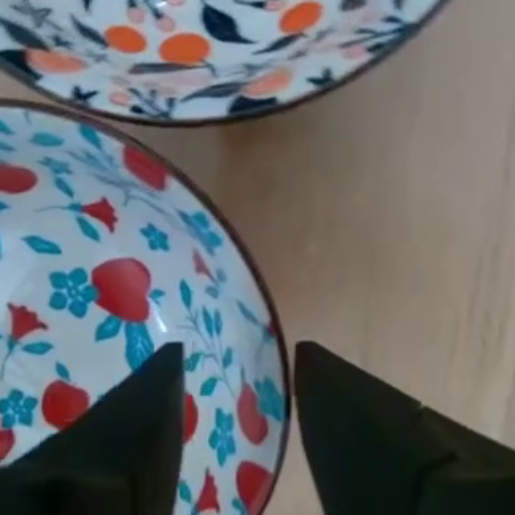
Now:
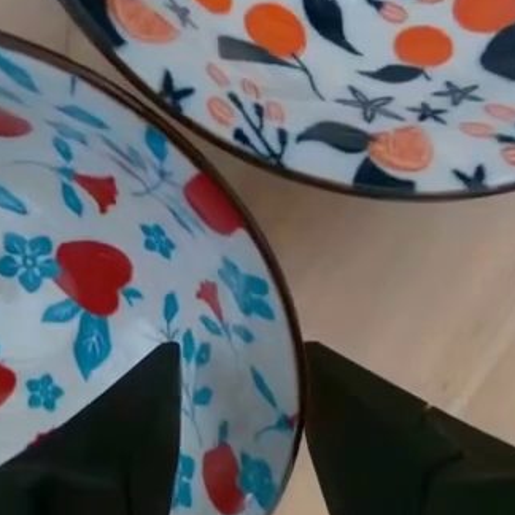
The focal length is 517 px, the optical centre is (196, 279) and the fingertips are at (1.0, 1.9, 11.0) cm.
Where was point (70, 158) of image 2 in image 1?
[72, 193]
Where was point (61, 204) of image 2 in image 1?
[82, 236]
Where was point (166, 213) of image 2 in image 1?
[150, 209]
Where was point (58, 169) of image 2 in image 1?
[68, 206]
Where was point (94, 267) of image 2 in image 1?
[123, 282]
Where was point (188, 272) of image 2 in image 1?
[184, 255]
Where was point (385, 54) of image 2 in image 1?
[273, 34]
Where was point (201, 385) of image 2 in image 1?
[224, 349]
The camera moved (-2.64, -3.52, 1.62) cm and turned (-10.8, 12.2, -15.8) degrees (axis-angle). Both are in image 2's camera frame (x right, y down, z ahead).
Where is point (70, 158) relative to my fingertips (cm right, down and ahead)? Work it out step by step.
Same point in image 1: (72, 193)
Lens distortion: small
Corrected for the turn = (72, 193) rotated by (10.8, -12.2, 15.8) degrees = (-15, 26)
Disparity in y = 26 − 158 = -132 px
Pixels from centre = 26 − 279 = -253 px
Depth = (focal length × move down − pixels from centre × move ahead) ÷ disparity = (517 × (-3.52) − (-253) × 1.62) ÷ (-132) = (-1819.84 − (-409.86)) ÷ (-132) = -1409.98 ÷ (-132) = 10.7 cm
Right of the camera = (x − centre x) × depth ÷ focal length = (70 − 196) × 10.7 ÷ 517 = -2.6 cm
Down from the camera = (y − centre y) × depth ÷ focal length = (158 − 279) × 10.7 ÷ 517 = -2.5 cm
Offset = (right, down, depth) − fingertips = (-2.6, -2.5, 10.7) − (1.0, 1.9, 11.0) = (-3.6, -4.4, -0.3) cm
Between the fingers? no
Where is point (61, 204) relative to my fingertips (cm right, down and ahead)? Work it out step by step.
Same point in image 1: (82, 236)
Lens distortion: small
Corrected for the turn = (82, 236) rotated by (10.8, -12.2, 15.8) degrees = (-15, 79)
Disparity in y = 79 − 204 = -125 px
Pixels from centre = 79 − 279 = -200 px
Depth = (focal length × move down − pixels from centre × move ahead) ÷ disparity = (517 × (-3.52) − (-200) × 1.62) ÷ (-125) = (-1819.84 − (-324)) ÷ (-125) = -1495.84 ÷ (-125) = 12.0 cm
Right of the camera = (x − centre x) × depth ÷ focal length = (61 − 196) × 12.0 ÷ 517 = -3.1 cm
Down from the camera = (y − centre y) × depth ÷ focal length = (204 − 279) × 12.0 ÷ 517 = -1.7 cm
Offset = (right, down, depth) − fingertips = (-3.1, -1.7, 12.0) − (1.0, 1.9, 11.0) = (-4.1, -3.6, 1.0) cm
Between the fingers? no
